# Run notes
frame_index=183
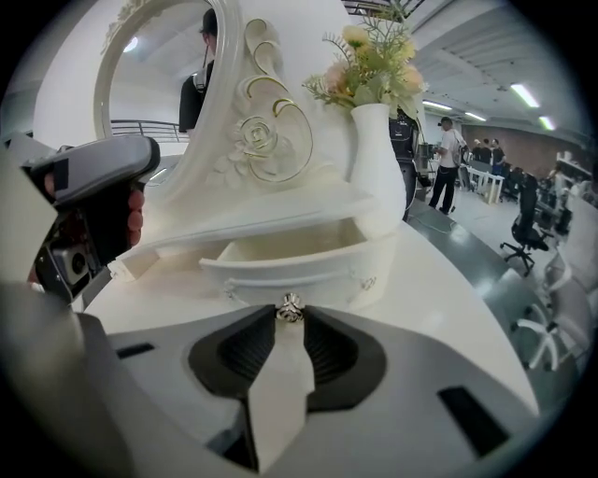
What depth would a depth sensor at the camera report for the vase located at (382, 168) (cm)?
It's roughly 18.2cm from the lens.
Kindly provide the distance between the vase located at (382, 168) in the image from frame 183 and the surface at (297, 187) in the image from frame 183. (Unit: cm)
That's roughly 14.6cm.
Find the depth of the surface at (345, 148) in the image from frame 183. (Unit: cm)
It's roughly 22.6cm from the lens.
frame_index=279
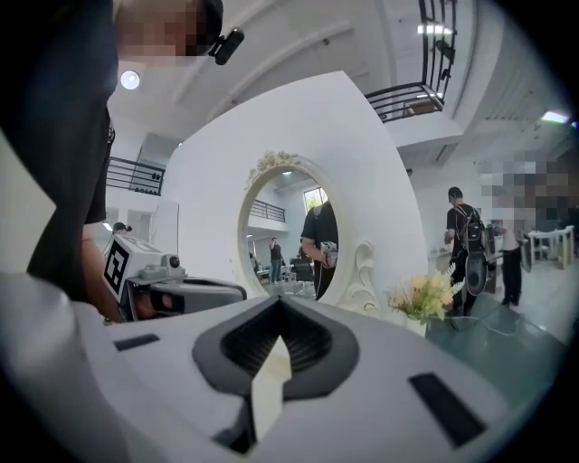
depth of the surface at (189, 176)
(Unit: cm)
About 119.9cm.
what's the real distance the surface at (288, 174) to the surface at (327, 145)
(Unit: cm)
Estimated: 20.3cm.
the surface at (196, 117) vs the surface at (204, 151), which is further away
The more distant is the surface at (196, 117).
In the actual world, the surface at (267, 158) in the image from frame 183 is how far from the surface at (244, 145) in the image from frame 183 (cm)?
5.0cm or so.
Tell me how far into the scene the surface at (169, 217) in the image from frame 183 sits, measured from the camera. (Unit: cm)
The camera is 27.2cm from the surface at (169, 217) in the image from frame 183.
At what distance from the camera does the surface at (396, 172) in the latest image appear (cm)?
I'd estimate 34.4cm.
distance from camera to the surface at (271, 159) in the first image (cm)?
21.4cm, roughly.
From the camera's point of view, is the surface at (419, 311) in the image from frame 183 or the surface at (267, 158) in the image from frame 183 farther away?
The surface at (267, 158) in the image from frame 183.
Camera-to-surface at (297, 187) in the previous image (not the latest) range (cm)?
Roughly 24.9cm.
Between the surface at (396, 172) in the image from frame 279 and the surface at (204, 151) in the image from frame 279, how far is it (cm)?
Somewhere around 147.4cm.
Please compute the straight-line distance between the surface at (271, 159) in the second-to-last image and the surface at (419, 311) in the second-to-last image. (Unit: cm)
30.1cm
